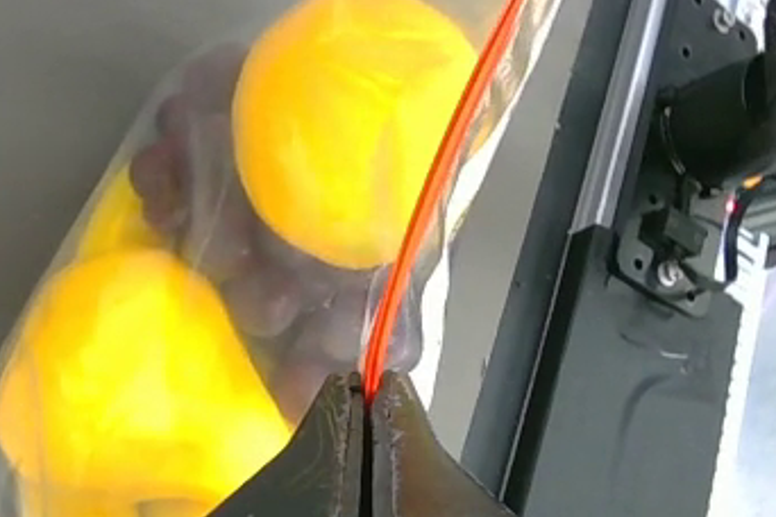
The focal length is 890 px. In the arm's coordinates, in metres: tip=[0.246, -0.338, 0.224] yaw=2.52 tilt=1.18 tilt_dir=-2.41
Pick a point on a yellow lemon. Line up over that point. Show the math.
Yellow lemon: at (137, 416)
Where the gripper would land: (222, 430)
Error right in the image ≈ -0.020 m
Error up in the image ≈ 0.003 m
Image right, in the arm's axes = (cos(yaw), sin(yaw)) = (cos(2.52), sin(2.52)) = (-0.813, 0.582)
Image up, in the arm's axes = (-sin(yaw), cos(yaw)) = (-0.582, -0.813)
Move = error right * image right + error up * image up = -0.020 * (-0.813, 0.582) + 0.003 * (-0.582, -0.813) = (0.015, -0.014) m
New position = tip + move = (0.246, -0.338) + (0.015, -0.014) = (0.261, -0.352) m
Length of the move = sqrt(0.015^2 + (-0.014)^2) = 0.021 m
Lined up before the move (within 0.02 m)? 0.021 >= 0.02, so no
